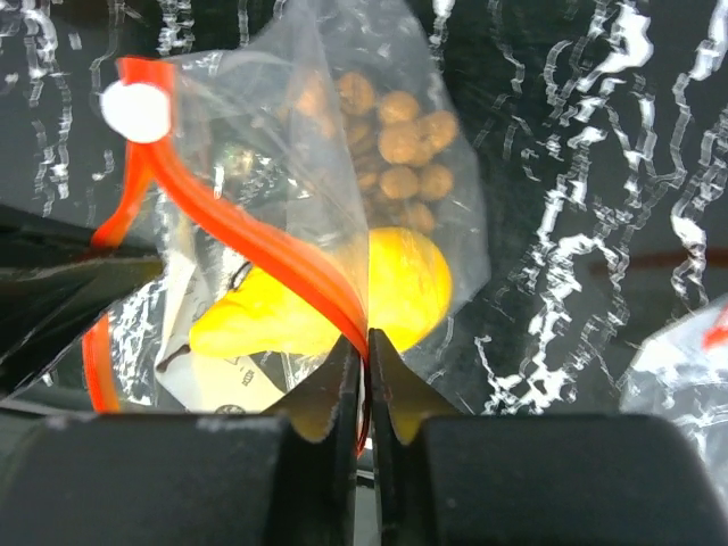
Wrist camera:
the yellow fruit at (258, 317) offset from gripper (L/R)	5.6 centimeters left
fingers to the yellow fruit at (258, 317) forward along the gripper's axis	5.4 centimeters
